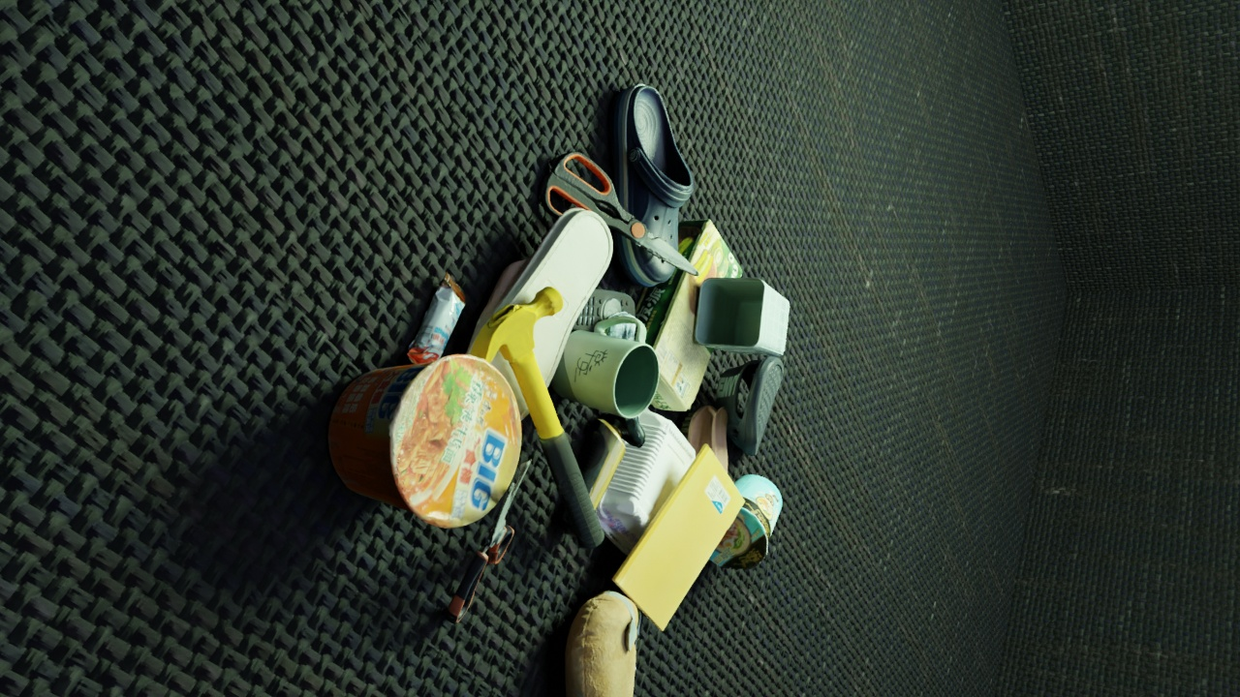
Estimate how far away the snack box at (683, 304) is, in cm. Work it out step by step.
Edges: (716, 228), (651, 404)
Actual size across the view ~ 25.0 cm
Size in the image = sqrt((716 - 651)**2 + (404 - 228)**2) = 188 px
Focal length ~ 890 px
Depth = focal length * actual size / size in the image = 890 * 25.0 / 188 = 118.4 cm
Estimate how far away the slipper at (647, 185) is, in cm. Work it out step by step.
Edges: (645, 84), (658, 284)
Actual size across the view ~ 25.2 cm
Size in the image = sqrt((658 - 645)**2 + (284 - 84)**2) = 200 px
Depth = focal length * actual size / size in the image = 890 * 25.2 / 200 = 112.1 cm
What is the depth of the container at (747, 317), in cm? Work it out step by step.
Edges: (695, 316), (789, 316)
Actual size across the view ~ 12.3 cm
Size in the image = 789 - 695 = 94 px
Depth = focal length * actual size / size in the image = 890 * 12.3 / 94 = 116.5 cm
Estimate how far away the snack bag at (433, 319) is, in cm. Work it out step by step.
Edges: (453, 278), (413, 364)
Actual size across the view ~ 9.3 cm
Size in the image = sqrt((453 - 413)**2 + (364 - 278)**2) = 95 px
Depth = focal length * actual size / size in the image = 890 * 9.3 / 95 = 87.1 cm
